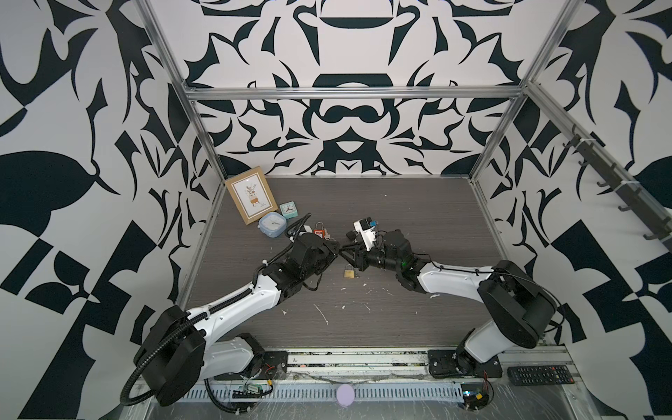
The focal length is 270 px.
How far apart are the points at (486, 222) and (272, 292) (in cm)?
96.4
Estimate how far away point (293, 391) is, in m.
0.720
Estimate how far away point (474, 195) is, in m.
1.216
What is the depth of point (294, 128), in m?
1.098
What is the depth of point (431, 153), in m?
1.196
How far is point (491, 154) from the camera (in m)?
1.159
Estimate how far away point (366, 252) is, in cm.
76.2
